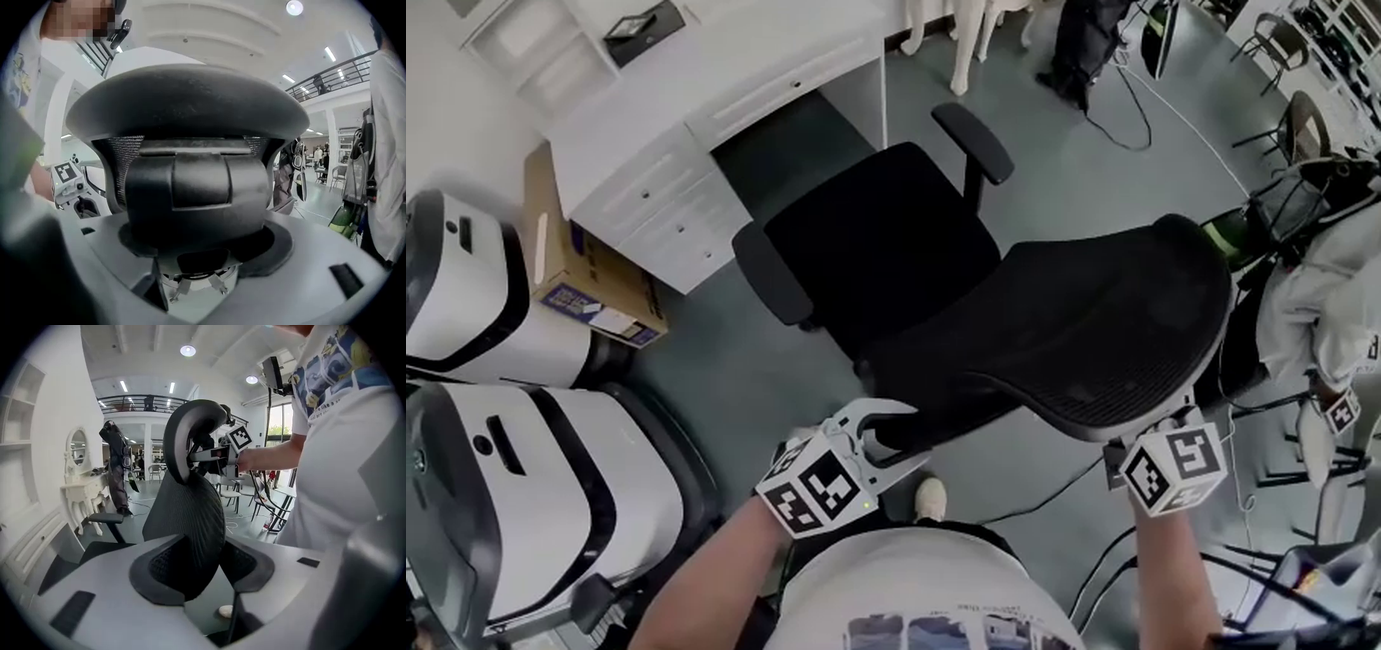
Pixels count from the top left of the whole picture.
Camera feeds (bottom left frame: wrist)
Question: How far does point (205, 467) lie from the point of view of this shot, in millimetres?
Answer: Around 296 mm.

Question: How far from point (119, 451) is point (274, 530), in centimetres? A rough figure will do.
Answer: They're about 285 cm apart.

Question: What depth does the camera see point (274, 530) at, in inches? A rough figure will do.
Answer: I'd estimate 55 in.

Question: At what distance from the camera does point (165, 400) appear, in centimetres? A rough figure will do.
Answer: Its depth is about 338 cm.

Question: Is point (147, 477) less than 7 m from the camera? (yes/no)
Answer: yes

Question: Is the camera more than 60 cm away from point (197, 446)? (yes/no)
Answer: no

